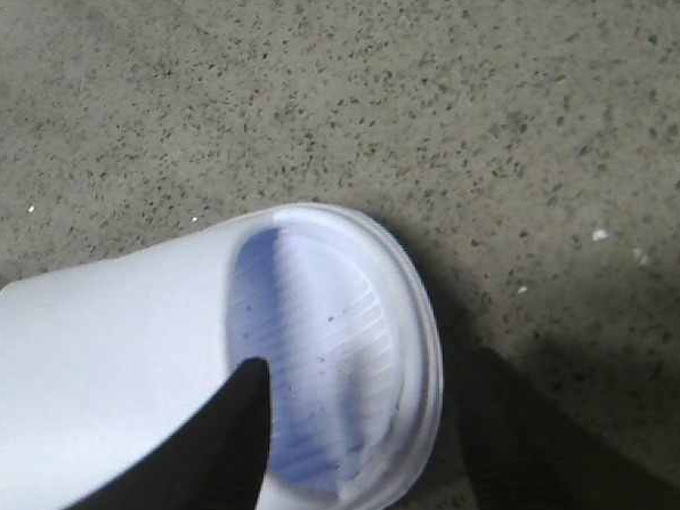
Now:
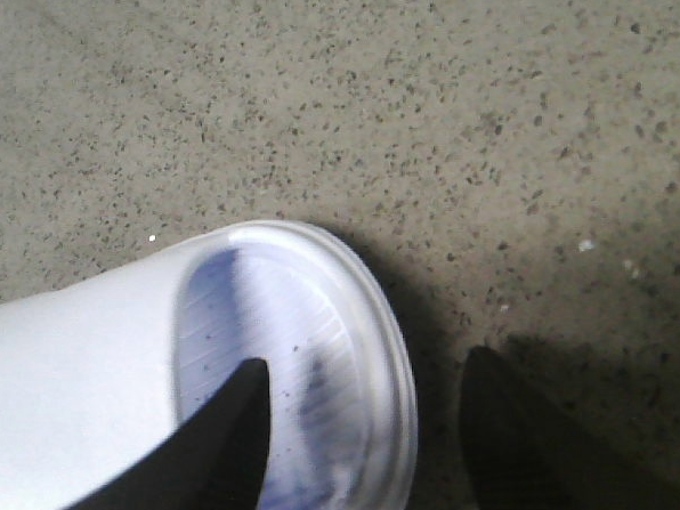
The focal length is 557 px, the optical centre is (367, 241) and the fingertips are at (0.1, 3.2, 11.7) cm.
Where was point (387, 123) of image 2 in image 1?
[419, 119]
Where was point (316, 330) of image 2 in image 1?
[351, 302]
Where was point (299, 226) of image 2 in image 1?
[338, 209]
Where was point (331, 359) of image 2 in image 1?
[364, 328]
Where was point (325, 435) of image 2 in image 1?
[358, 394]
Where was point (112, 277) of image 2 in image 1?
[160, 250]
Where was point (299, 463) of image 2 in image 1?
[333, 420]
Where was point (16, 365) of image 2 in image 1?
[80, 320]
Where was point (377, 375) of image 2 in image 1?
[408, 344]
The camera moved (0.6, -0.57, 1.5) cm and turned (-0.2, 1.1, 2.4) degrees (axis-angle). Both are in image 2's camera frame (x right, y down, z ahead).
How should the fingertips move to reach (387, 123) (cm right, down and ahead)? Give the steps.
In image 1: (419, 119)
Lens distortion: small
Without the rotation = (419, 119) rotated by (0.2, -1.1, -2.4) degrees = (403, 115)
Shift in x = 403 − 387 = 16 px
Pixels from centre = 403 − 367 = 36 px
Depth = (focal length × move right − pixels from centre × move ahead) / shift = (557 × 0.6 − 36 × 1.5) / 16 = (334.2 − 54) / 16 = 280.2 / 16 = 17.5 cm
Right of the camera = (x − centre x) × depth / focal length = (387 − 367) × 17.5 / 557 = 0.6 cm
Down from the camera = (y − centre y) × depth / focal length = (123 − 241) × 17.5 / 557 = -3.7 cm
From the fingertips = (right, down, depth) − fingertips = (0.6, -3.7, 17.5) − (0.1, 3.2, 11.7) = (0.5, -6.9, 5.8) cm
Would the fingertips close on that exact spot? no
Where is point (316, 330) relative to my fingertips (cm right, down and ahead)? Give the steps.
In image 1: (351, 302)
Lens distortion: small
Without the rotation = (351, 302) rotated by (0.2, -1.1, -2.4) degrees = (343, 301)
Shift in y = 301 − 330 = -29 px
Pixels from centre = 301 − 241 = 60 px
Depth = (focal length × move down − pixels from centre × move ahead) / shift = (557 × (-0.57) − 60 × 1.5) / (-29) = (-317.49 − 90) / (-29) = -407.49 / (-29) = 14.1 cm
Right of the camera = (x − centre x) × depth / focal length = (316 − 367) × 14.1 / 557 = -1.3 cm
Down from the camera = (y − centre y) × depth / focal length = (330 − 241) × 14.1 / 557 = 2.3 cm
From the fingertips = (right, down, depth) − fingertips = (-1.3, 2.3, 14.1) − (0.1, 3.2, 11.7) = (-1.4, -0.9, 2.4) cm
Would the fingertips close on that exact spot? no
